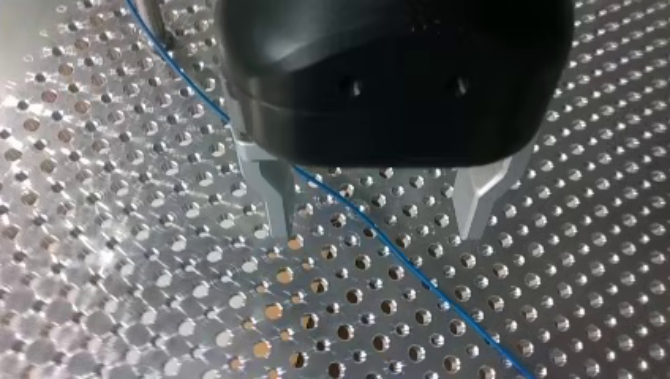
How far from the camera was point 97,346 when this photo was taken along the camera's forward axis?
238mm

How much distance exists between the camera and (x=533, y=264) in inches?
11.35

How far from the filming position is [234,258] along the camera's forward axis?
264 millimetres

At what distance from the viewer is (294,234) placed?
0.274m

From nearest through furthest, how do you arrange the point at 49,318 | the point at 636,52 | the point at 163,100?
the point at 49,318 < the point at 163,100 < the point at 636,52

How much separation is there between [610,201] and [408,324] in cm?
16.2

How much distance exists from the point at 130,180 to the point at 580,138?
11.36 inches

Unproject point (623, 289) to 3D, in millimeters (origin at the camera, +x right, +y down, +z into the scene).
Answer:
(171, 52, 291)

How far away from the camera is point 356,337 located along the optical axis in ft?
0.844

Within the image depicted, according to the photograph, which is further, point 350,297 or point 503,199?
point 503,199

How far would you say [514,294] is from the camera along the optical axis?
0.280 metres

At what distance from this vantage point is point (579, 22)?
0.365m

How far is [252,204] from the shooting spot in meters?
0.276

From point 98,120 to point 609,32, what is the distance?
366 mm

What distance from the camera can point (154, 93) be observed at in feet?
0.955

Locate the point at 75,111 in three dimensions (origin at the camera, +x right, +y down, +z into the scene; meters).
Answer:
(-0.154, -0.054, 0.280)

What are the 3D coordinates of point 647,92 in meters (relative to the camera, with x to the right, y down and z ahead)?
(0.224, -0.082, 0.352)

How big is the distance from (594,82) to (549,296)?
0.167 m

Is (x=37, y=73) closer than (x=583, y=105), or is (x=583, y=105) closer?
(x=37, y=73)

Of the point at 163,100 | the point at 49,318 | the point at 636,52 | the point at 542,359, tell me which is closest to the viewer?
the point at 49,318

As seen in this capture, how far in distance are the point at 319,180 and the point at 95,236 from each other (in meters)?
0.125

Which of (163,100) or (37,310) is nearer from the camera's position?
(37,310)

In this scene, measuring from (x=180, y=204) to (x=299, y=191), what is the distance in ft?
0.220
